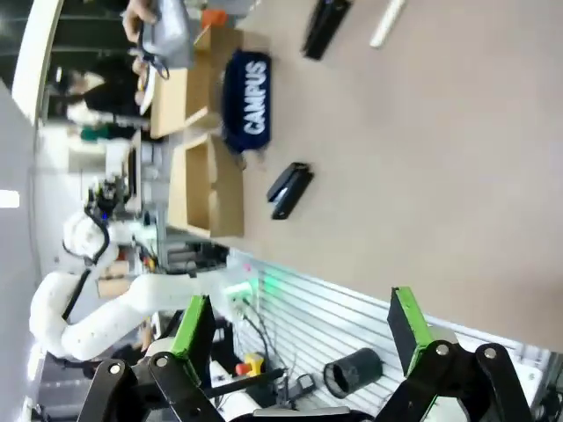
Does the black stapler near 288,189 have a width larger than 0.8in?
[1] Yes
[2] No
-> 1
